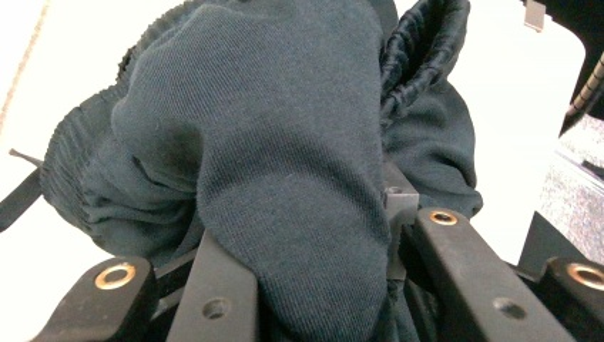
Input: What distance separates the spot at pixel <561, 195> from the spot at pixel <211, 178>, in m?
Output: 1.337 metres
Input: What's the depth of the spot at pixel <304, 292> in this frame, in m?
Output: 0.062 metres
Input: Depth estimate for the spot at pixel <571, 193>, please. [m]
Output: 1.053 metres
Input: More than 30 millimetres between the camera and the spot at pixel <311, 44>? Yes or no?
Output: yes
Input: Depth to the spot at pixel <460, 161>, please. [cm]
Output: 14.7 centimetres
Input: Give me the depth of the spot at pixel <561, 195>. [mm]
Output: 1043 millimetres
